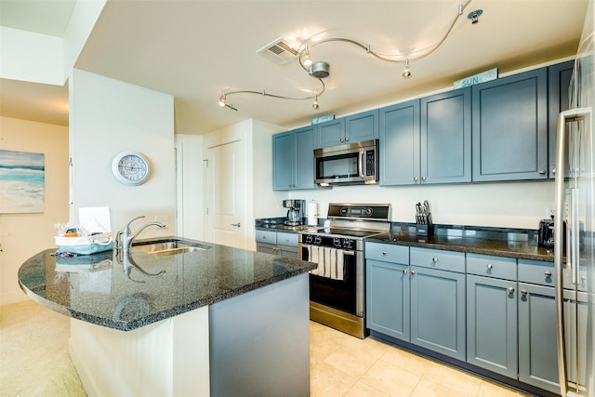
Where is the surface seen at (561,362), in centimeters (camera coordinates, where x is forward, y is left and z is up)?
(101, -98, -60)

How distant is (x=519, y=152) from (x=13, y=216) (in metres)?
5.39

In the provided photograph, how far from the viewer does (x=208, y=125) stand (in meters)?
3.77

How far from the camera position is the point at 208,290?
1049mm

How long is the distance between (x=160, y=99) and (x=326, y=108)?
5.63ft

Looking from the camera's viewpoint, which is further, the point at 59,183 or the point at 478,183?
the point at 59,183

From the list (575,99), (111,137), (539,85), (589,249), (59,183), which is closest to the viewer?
(589,249)

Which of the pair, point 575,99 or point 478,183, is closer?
point 575,99

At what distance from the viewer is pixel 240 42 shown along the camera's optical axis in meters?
1.79

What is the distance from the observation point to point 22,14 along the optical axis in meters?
2.07

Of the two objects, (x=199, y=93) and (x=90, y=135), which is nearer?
(x=90, y=135)

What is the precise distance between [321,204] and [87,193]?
95.8 inches

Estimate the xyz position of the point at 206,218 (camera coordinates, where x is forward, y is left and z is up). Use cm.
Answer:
(434, 143, -31)

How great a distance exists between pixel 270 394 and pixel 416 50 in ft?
7.31

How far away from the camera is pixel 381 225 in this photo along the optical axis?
3023 millimetres

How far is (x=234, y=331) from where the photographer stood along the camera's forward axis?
1130 millimetres

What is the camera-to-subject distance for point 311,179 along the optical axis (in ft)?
10.8

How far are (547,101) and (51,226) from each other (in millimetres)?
5427

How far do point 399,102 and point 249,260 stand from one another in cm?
226

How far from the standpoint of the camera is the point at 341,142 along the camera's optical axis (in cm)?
302

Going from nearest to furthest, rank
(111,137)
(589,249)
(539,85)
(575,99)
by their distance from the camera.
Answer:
(589,249), (575,99), (539,85), (111,137)

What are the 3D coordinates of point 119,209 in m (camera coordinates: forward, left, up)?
(2.39, 1.55, -0.10)

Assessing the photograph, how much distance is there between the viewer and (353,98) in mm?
2801
